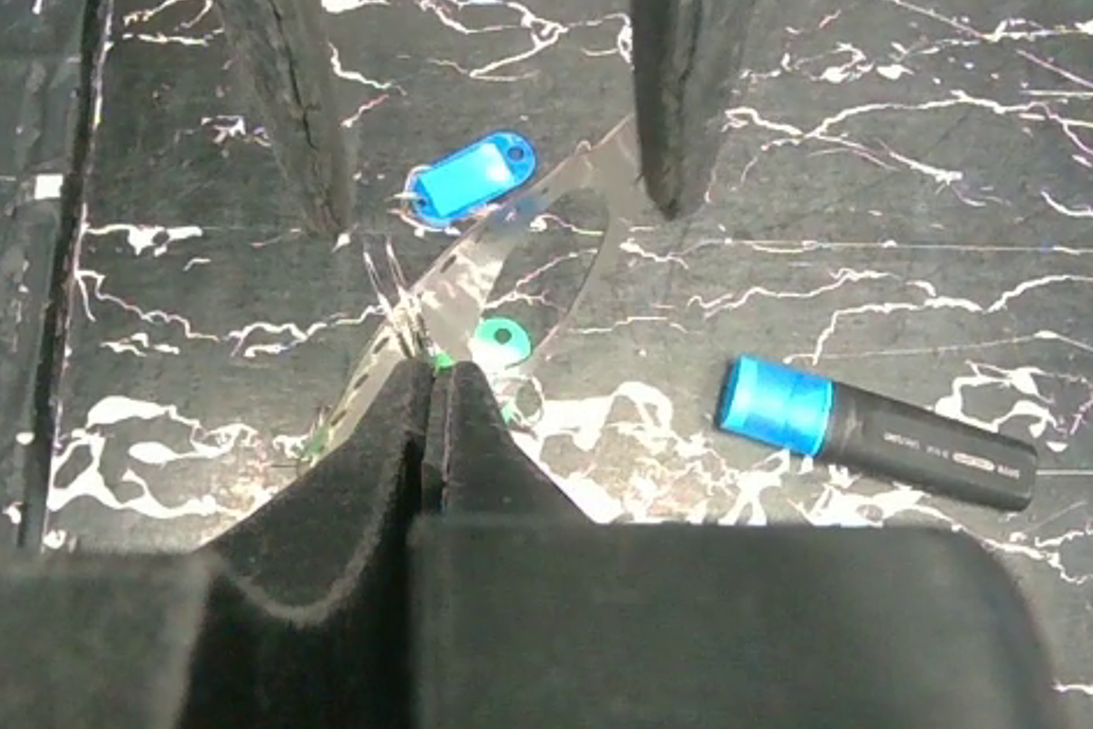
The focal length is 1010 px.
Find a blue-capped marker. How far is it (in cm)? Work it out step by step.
Position in the image: (790, 410)
Opposite edges: (723, 389), (1033, 481)
Apparent span = sqrt((1033 - 723)**2 + (481 - 389)**2) = 323 px
Real span ~ 10.7 cm
Depth = focal length * real span / apparent span = 1010 * 10.7 / 323 = 33.5 cm
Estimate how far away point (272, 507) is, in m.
0.09
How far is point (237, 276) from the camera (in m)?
0.36
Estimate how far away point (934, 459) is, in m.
0.33
